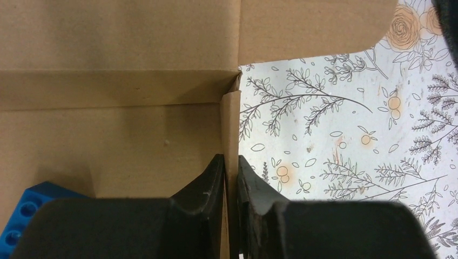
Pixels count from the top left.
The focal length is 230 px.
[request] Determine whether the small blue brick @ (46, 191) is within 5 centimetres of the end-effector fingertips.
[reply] No
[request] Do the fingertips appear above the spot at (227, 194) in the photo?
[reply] Yes
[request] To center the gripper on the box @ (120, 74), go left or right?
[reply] left
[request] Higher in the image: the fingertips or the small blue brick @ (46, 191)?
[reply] The fingertips
